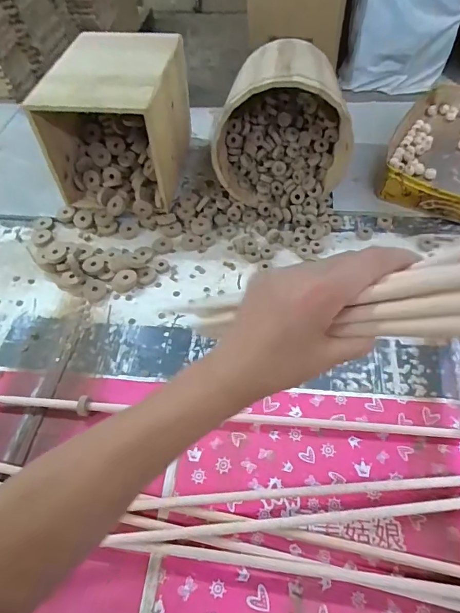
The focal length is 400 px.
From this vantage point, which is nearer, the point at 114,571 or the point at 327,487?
the point at 114,571

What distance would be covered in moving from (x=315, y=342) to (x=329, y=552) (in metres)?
0.282

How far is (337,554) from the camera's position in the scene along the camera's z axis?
0.421 meters

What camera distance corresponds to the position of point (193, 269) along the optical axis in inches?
26.35

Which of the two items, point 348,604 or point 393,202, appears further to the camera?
point 393,202

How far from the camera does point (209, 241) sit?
703 mm

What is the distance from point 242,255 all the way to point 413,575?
0.476m

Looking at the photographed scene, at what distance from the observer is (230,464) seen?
481mm

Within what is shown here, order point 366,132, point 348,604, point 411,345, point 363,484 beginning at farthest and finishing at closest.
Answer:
point 366,132 > point 411,345 > point 363,484 > point 348,604

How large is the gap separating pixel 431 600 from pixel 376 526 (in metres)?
0.075

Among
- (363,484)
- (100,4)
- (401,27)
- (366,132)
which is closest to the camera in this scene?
(363,484)

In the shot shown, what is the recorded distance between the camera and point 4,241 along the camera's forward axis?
2.377ft

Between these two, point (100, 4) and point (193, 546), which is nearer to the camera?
point (193, 546)

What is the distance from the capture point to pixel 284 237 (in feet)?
2.260

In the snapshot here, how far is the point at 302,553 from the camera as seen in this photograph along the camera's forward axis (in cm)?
42.2

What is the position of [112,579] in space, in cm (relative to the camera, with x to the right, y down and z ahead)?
(-11.9, 27.7, 40.9)

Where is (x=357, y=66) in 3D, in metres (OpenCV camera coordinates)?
(0.639, -1.207, 2.028)

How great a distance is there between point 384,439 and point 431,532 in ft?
0.336

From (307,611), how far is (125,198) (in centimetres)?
64.4

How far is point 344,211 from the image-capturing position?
28.82 inches

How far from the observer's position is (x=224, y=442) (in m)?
0.495

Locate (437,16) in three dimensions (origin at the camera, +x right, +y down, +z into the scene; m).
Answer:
(0.932, -1.306, 1.814)

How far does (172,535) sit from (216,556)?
0.168ft
